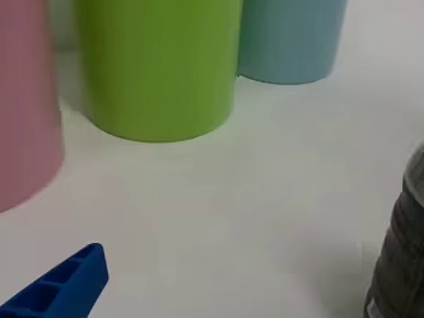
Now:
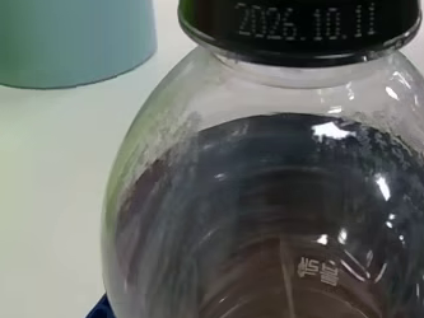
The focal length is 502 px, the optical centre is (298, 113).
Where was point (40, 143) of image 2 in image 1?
[262, 117]
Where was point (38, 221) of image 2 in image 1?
[266, 165]
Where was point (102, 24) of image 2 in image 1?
[309, 48]
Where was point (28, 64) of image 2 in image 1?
[257, 63]
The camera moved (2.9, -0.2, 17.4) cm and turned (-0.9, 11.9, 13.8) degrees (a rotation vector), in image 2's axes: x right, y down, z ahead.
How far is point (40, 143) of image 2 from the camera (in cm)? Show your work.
Same point in image 1: (262, 117)
Lens distortion: small
Without the rotation = (262, 117) rotated by (0.9, -11.9, -13.8) degrees = (156, 131)
Disparity in x = 156 − 40 = 116 px
Pixels from centre = 156 − 298 = -142 px
Depth = (focal length × move right − pixels from centre × move ahead) / disparity = (502 × 2.9 − (-142) × 17.4) / 116 = (1455.8 − (-2470.8)) / 116 = 3926.6 / 116 = 33.9 cm
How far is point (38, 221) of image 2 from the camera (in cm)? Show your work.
Same point in image 1: (266, 165)
Lens distortion: small
Without the rotation = (266, 165) rotated by (0.9, -11.9, -13.8) degrees = (173, 178)
Disparity in x = 173 − 38 = 135 px
Pixels from centre = 173 − 298 = -125 px
Depth = (focal length × move right − pixels from centre × move ahead) / disparity = (502 × 2.9 − (-125) × 17.4) / 135 = (1455.8 − (-2175)) / 135 = 3630.8 / 135 = 26.9 cm
